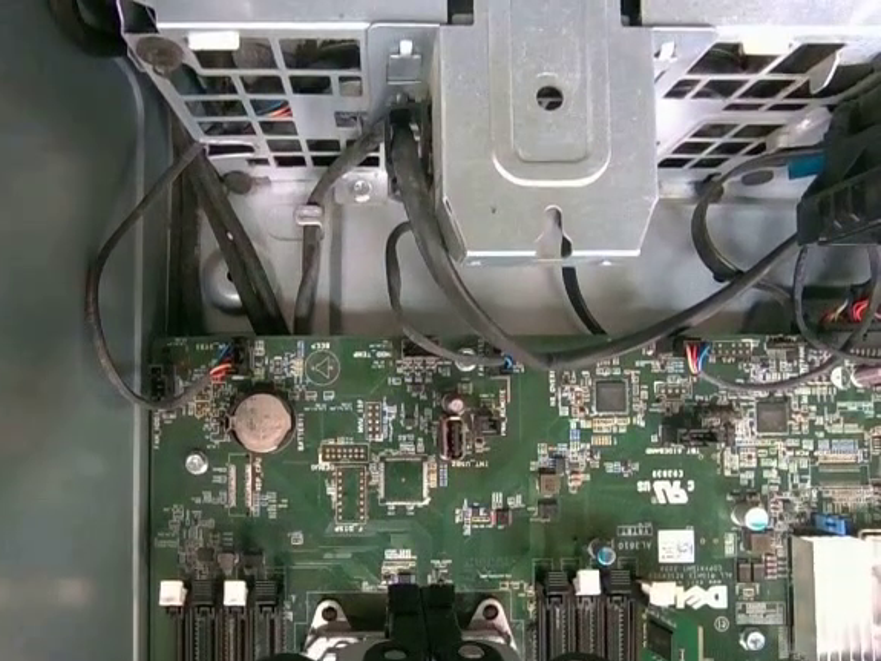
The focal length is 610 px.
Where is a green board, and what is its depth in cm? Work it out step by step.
Pixel: (579, 459)
Endpoints: (151, 517), (786, 543)
Size in pixels = √((786 − 151)² + (543 − 517)²) = 636 px
Actual size ≈ 22.4 cm
Depth = focal length × actual size / size in pixels = 610 × 22.4 / 636 = 21.5 cm
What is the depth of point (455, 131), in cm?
13.5
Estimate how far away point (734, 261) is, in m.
0.232
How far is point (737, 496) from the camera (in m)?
0.214
